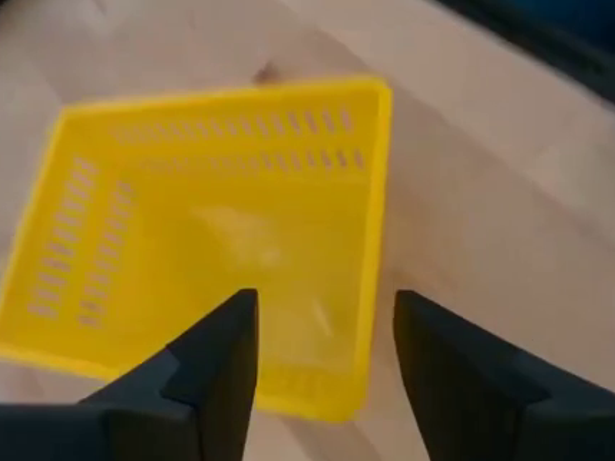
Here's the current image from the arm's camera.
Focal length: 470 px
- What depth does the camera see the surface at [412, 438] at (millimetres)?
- It's about 172 mm away.
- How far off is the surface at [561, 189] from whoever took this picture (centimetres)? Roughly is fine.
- 19 cm.
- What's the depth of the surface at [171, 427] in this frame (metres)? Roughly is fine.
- Maybe 0.05 m.
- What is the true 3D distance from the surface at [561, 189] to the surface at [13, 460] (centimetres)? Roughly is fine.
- roughly 20 cm
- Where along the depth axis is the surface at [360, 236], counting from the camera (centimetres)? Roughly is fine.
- 21 cm from the camera.
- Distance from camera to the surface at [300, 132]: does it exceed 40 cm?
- no
